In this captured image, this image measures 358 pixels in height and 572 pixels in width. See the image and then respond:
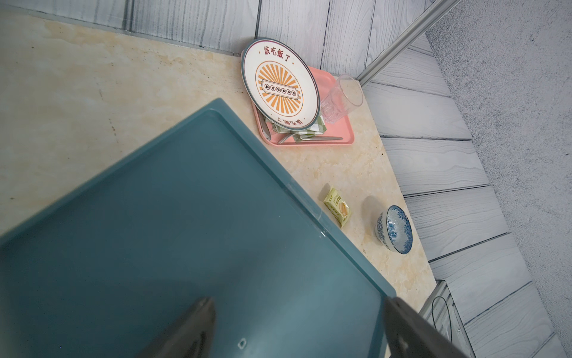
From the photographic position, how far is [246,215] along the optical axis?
12.3 cm

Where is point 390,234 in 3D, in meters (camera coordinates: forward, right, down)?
(0.552, 0.272, 0.117)

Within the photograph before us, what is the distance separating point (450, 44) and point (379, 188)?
41.7cm

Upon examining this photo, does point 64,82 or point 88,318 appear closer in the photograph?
point 88,318

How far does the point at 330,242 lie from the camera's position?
0.479 feet

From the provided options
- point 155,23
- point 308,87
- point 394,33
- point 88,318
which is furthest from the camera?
point 394,33

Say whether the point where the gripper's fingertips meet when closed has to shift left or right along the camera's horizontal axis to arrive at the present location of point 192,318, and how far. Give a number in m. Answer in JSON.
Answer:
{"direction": "left", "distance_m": 0.039}

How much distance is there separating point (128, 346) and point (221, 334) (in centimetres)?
3.8

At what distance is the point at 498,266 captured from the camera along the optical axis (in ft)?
1.869

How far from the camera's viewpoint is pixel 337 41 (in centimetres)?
54.3

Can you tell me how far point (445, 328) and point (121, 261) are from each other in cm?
80.8

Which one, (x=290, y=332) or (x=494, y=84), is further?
(x=494, y=84)

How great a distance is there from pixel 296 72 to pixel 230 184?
17.46 inches

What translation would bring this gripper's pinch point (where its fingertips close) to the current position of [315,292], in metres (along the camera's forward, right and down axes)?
(0.036, 0.015, 0.013)

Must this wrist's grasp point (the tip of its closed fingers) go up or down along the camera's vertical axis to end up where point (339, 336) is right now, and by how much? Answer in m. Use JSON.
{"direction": "down", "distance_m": 0.039}

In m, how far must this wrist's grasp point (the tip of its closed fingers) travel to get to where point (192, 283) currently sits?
0.051

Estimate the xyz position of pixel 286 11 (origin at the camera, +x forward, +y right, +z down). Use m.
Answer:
(0.415, -0.011, -0.344)

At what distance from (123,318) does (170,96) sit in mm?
338

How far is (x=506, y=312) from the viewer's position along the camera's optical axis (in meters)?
0.576

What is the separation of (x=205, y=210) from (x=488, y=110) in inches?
28.78

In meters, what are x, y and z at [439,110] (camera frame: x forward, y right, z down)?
(0.598, 0.440, -0.218)

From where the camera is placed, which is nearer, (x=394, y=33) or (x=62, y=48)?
(x=62, y=48)

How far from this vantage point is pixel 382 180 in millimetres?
625

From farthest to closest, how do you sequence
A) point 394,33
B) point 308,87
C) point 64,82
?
point 394,33 → point 308,87 → point 64,82

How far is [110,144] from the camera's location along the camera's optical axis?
0.269 m

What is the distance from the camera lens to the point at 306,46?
515 mm

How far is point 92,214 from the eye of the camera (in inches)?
3.73
